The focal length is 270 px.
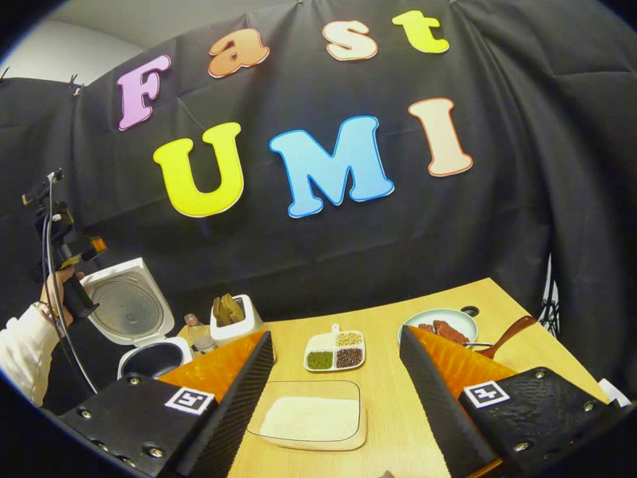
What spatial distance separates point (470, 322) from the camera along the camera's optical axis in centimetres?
54.9

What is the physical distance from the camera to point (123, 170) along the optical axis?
71.2cm

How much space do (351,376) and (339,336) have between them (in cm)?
15.6

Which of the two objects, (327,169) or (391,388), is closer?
(391,388)

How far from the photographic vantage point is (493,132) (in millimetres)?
689

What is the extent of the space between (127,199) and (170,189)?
0.684 ft

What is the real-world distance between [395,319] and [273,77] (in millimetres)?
922

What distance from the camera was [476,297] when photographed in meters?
0.664

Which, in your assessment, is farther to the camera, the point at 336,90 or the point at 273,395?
the point at 336,90

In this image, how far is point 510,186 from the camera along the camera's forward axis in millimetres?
721

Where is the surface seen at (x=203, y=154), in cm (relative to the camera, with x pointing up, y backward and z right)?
(29.6, -72.7, -36.8)

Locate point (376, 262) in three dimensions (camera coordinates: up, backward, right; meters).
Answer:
(-0.091, -0.839, 0.191)

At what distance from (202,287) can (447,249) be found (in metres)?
0.873

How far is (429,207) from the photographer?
2.582 ft

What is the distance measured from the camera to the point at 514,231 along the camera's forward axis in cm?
75.5

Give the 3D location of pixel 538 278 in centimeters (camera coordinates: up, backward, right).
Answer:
(-19.0, -72.4, 84.0)

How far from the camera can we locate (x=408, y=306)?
0.736 metres

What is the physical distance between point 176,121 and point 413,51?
2.857 feet

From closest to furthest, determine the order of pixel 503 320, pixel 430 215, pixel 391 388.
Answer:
pixel 391 388, pixel 503 320, pixel 430 215

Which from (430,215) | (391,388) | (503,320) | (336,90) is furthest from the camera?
(430,215)

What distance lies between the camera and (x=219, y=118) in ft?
2.291

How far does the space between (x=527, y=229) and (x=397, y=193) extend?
0.528m

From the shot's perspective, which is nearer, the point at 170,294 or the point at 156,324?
the point at 156,324
